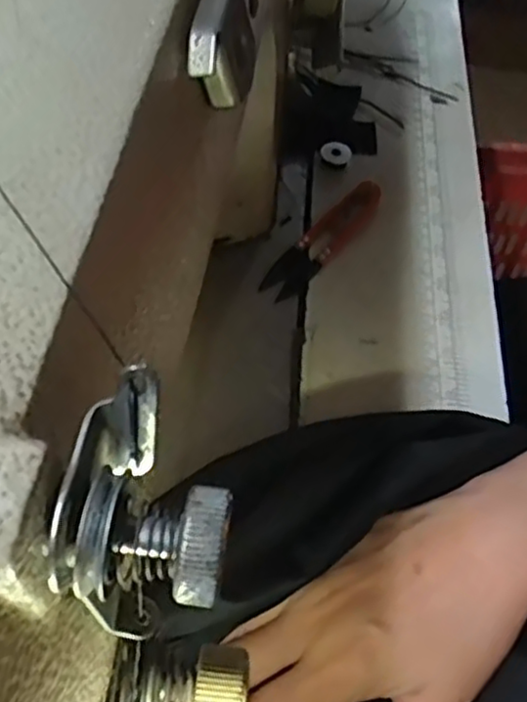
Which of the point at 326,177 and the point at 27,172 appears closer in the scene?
the point at 27,172

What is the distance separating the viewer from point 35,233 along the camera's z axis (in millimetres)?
106

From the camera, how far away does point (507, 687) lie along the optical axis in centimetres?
27.7

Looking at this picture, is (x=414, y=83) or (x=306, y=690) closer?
(x=306, y=690)

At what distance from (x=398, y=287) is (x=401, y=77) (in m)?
0.188

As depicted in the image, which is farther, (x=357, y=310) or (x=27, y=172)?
(x=357, y=310)

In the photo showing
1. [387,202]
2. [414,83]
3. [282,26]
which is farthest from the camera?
[414,83]

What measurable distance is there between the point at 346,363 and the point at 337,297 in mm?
42

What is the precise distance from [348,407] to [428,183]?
17.7 centimetres

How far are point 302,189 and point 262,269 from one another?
0.073 metres

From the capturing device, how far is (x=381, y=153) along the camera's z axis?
464 mm

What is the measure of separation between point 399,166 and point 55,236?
386mm

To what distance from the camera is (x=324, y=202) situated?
1.463 ft

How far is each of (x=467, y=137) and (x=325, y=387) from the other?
228 mm

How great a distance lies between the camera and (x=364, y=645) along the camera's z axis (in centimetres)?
26.4

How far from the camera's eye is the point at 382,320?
39.5 centimetres

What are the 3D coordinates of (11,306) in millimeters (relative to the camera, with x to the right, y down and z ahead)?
(-35, -6, 99)

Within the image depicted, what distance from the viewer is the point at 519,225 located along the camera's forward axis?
88.9 cm

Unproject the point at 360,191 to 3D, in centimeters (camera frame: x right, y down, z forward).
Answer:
(6.0, -9.9, 43.1)

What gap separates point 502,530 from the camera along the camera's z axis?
0.905 feet

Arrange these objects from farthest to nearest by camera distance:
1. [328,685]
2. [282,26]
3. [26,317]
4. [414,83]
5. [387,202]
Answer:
[414,83]
[387,202]
[282,26]
[328,685]
[26,317]

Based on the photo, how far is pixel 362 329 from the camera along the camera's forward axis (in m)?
0.390

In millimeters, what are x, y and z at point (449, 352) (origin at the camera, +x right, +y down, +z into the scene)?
(102, 1, 384)
